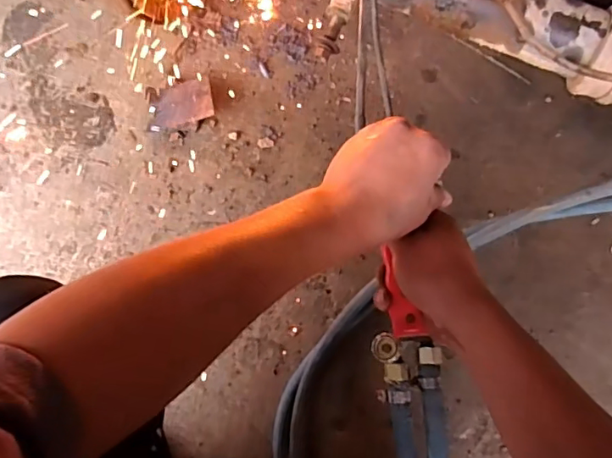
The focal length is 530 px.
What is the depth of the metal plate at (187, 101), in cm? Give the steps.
Edge pixels: (154, 106), (214, 107)
Real span ≈ 8.3 cm
Span in the image = √((214 − 154)² + (107 − 106)²) = 60 px
Depth = focal length × real span / span in the image = 530 × 8.3 / 60 = 73.3 cm
